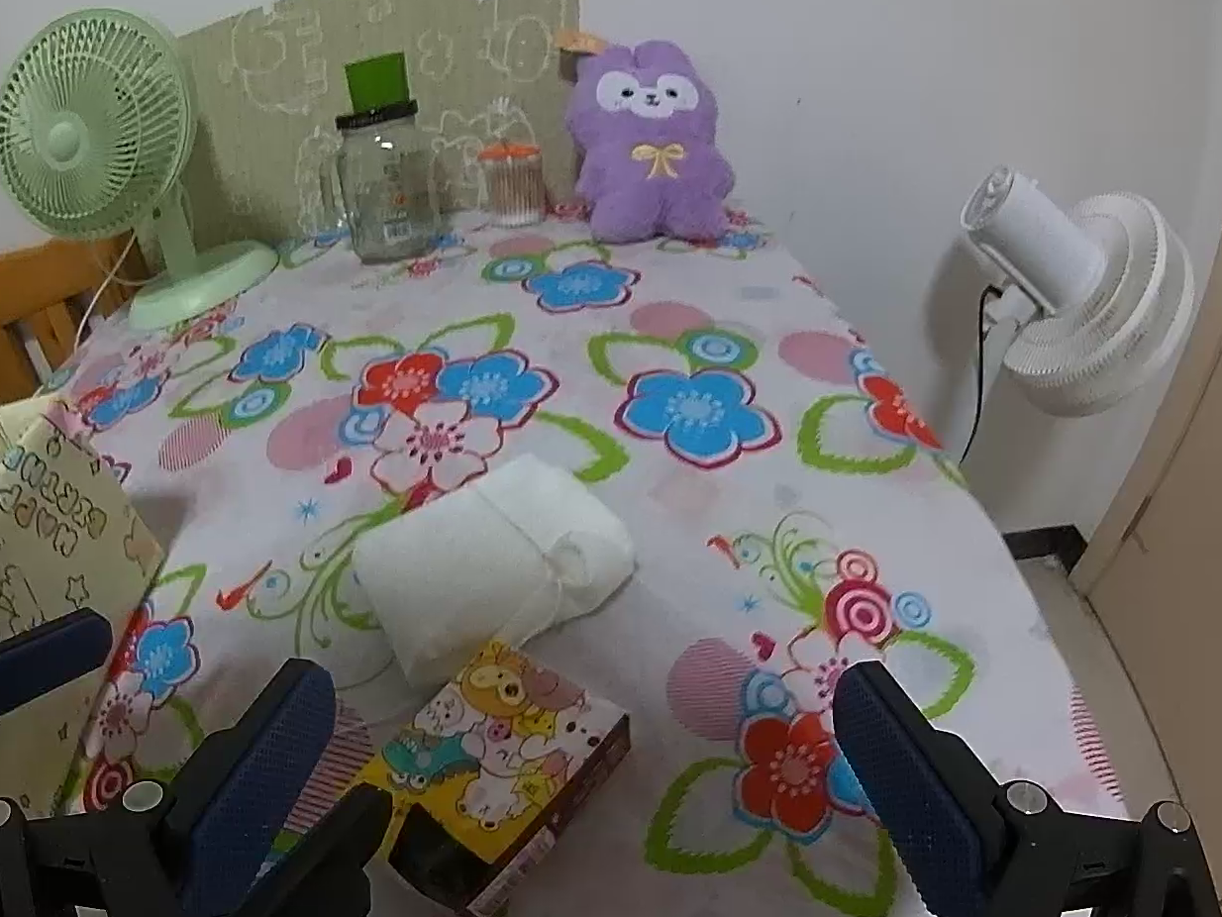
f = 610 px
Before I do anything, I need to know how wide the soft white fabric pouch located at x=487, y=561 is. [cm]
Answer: 9.0cm
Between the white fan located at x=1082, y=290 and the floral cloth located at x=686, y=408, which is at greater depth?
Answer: The white fan
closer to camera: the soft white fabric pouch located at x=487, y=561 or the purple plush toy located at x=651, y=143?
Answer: The soft white fabric pouch
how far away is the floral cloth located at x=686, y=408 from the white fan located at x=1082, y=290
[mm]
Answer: 514mm
